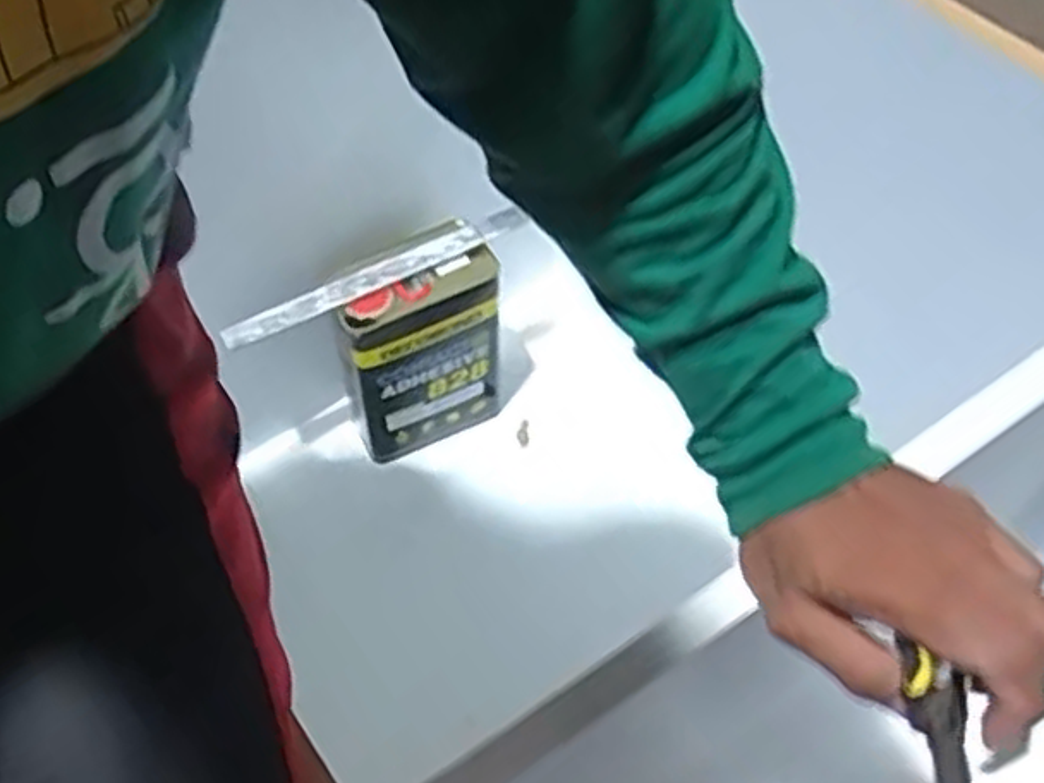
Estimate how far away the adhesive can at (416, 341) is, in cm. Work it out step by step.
Edges: (486, 246), (374, 462)
True size ≈ 26.4 cm
Size in pixels = sqrt((486 - 374)^2 + (462 - 246)^2) = 243 px
Focal length ≈ 1020 px
Distance = focal length * true size / size in pixels = 1020 * 26.4 / 243 = 110.8 cm
